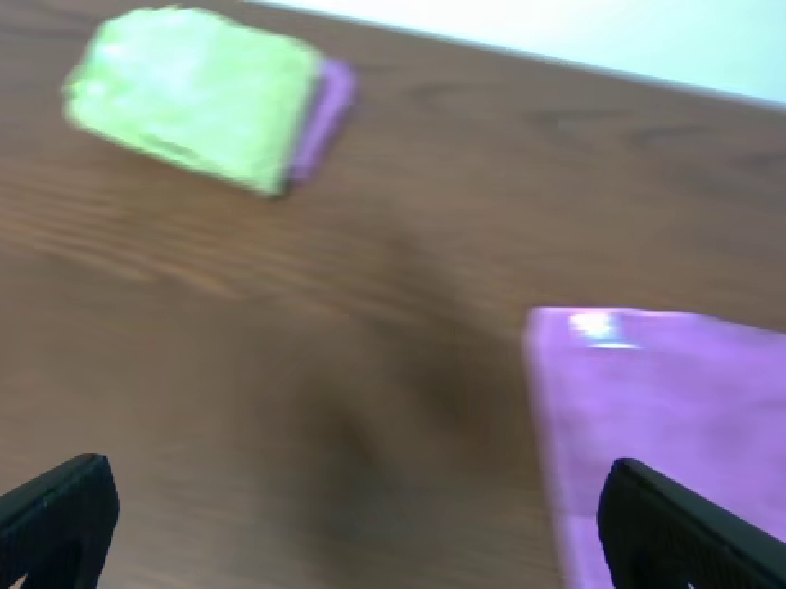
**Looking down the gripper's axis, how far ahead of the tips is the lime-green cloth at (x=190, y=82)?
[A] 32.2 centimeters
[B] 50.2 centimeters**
A

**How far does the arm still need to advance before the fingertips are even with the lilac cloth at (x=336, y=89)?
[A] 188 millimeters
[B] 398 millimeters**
B

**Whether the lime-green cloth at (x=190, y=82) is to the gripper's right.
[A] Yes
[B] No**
B

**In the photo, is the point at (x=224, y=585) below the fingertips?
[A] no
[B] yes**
B

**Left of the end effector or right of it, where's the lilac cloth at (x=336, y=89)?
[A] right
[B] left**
B

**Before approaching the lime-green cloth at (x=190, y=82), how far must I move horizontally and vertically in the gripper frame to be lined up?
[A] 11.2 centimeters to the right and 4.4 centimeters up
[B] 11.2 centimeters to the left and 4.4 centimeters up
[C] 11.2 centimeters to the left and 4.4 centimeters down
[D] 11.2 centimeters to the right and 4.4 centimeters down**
B

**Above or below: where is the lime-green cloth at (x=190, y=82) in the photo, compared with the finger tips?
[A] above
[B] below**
A

